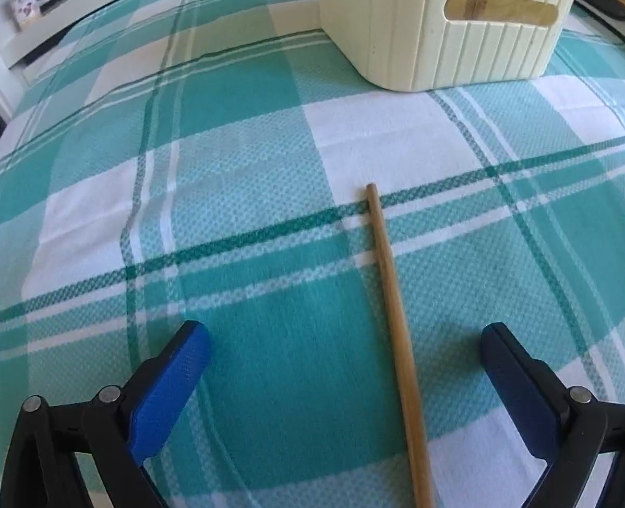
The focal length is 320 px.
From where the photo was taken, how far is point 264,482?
9.0cm

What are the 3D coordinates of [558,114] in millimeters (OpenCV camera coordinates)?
(164, -93, 155)

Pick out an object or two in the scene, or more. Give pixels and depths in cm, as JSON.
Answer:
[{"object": "wooden chopstick", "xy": [398, 338], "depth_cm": 10.7}]

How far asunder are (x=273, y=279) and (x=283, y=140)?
73mm

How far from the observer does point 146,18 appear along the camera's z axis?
0.908 ft

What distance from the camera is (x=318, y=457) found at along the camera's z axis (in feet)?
0.306

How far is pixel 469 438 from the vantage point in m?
0.090

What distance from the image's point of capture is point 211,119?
0.167 meters

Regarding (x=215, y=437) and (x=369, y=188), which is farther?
(x=369, y=188)

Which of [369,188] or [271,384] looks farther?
[369,188]

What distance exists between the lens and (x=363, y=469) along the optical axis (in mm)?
90

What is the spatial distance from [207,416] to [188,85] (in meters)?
0.196

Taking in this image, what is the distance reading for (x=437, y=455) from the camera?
0.089 meters

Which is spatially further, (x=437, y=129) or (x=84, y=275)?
(x=437, y=129)

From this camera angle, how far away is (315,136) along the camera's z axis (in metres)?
0.153

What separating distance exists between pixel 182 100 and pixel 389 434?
0.690 feet

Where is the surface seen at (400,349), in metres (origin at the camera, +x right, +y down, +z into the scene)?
(0.030, 0.033, 0.106)

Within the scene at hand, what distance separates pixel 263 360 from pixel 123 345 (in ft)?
0.201
